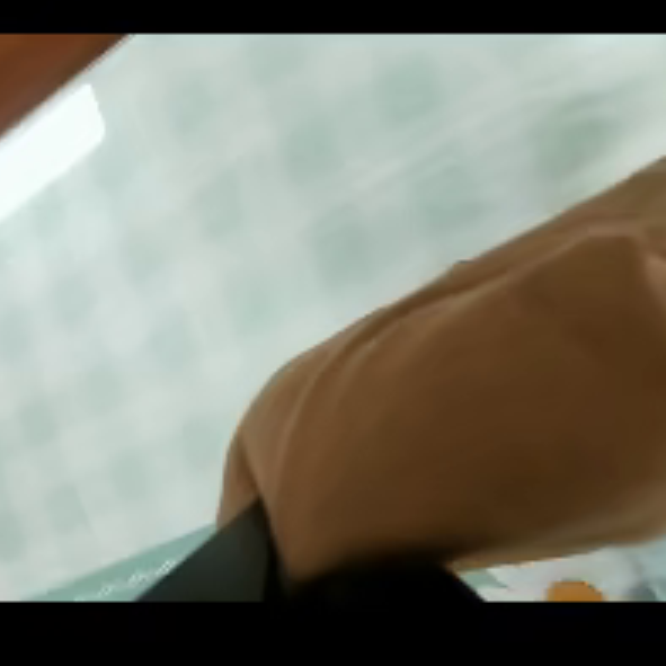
Between the point at <512, 153> and the point at <133, 106>, the one lying at greater depth is the point at <133, 106>.
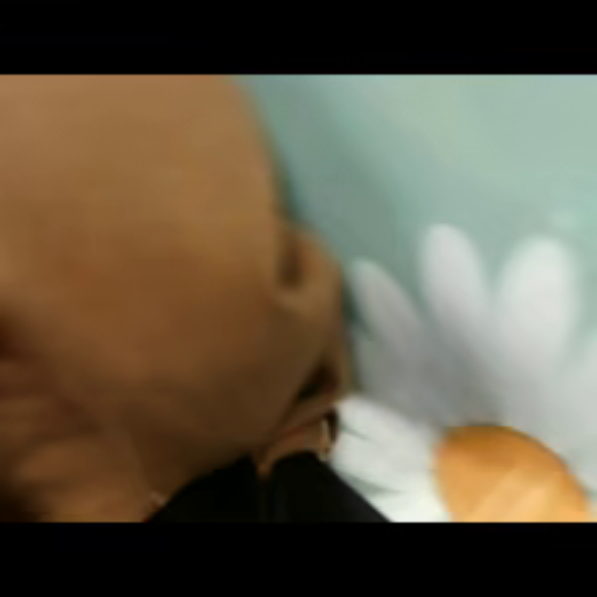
Between the point at <478, 171> and the point at <371, 329>, the one lying at greater depth is the point at <371, 329>.
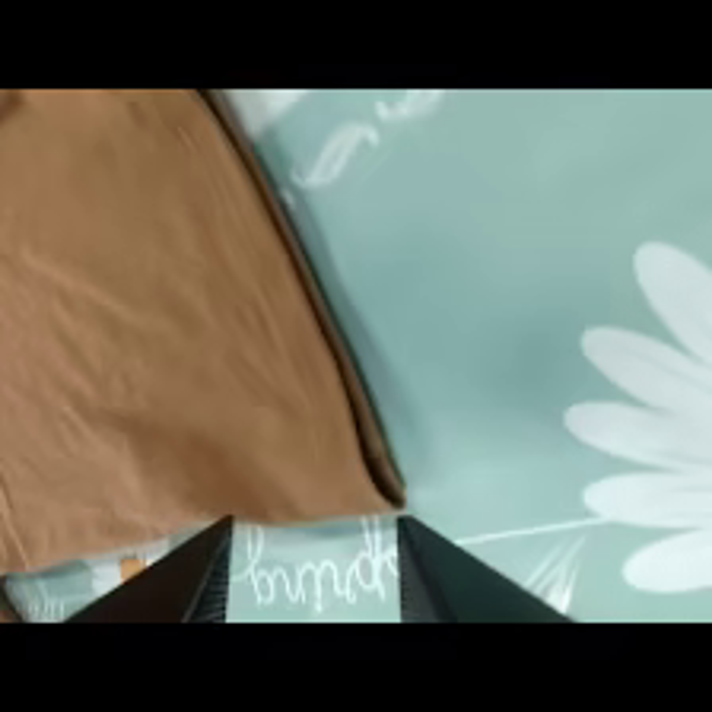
Between the point at <141, 319> and the point at <678, 484>, the one lying at greater depth is the point at <141, 319>.
